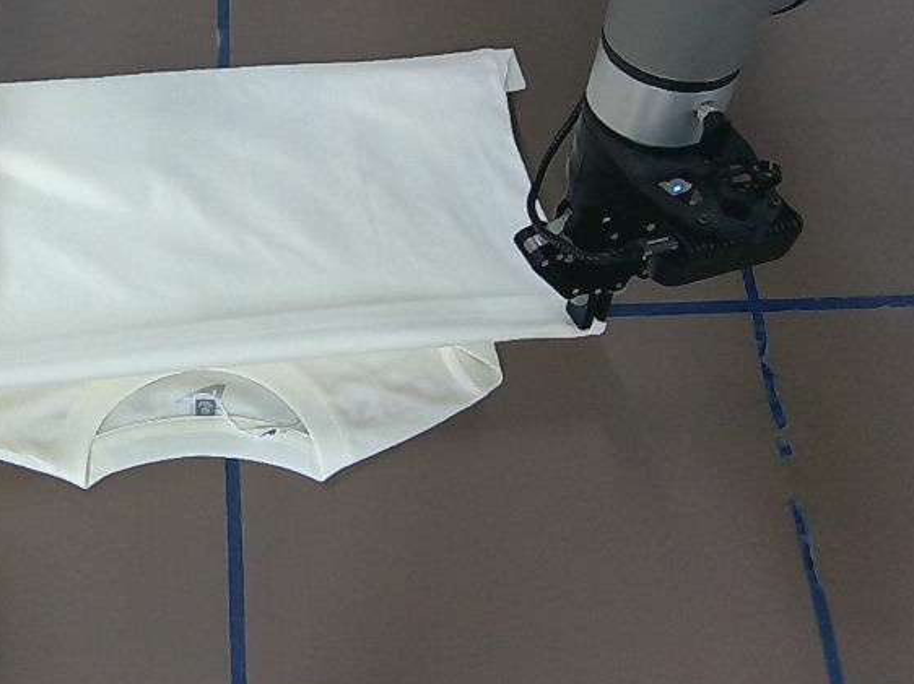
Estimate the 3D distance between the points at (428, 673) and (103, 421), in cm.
27.6
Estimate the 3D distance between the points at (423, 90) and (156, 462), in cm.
35.1
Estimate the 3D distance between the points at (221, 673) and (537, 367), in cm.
30.8
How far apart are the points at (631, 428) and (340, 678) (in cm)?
27.1
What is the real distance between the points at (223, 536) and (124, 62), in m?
0.38
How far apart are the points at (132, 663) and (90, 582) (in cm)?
6.0
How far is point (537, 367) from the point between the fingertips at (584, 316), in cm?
8.6
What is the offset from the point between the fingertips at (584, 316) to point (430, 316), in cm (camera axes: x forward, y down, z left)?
-0.5, -0.1, 10.6
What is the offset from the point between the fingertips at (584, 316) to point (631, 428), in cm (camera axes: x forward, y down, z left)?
5.1, 8.8, -4.7
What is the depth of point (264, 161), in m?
0.87
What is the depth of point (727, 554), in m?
0.78
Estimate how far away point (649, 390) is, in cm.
82.3
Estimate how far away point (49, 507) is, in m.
0.78
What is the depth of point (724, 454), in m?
0.81
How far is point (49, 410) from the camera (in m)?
0.80
